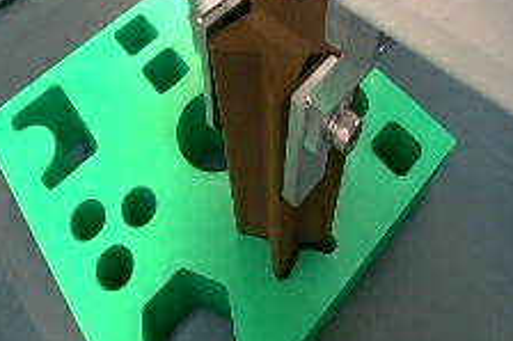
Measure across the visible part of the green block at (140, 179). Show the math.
True size ≈ 24.1 cm
Edge pixels: (24, 89), (322, 322)
Size in pixels = √((322 - 24)² + (322 - 89)²) = 378 px
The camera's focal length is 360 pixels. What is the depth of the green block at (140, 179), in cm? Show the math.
Distance from the camera = focal length · true size / size in pixels = 360 · 24.1 / 378 = 23.0 cm
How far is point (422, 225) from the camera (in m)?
0.265
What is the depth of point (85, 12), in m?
0.363
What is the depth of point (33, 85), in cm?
26.1
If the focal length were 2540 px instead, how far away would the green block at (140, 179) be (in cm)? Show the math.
Distance from the camera = focal length · true size / size in pixels = 2540 · 24.1 / 378 = 161.9 cm
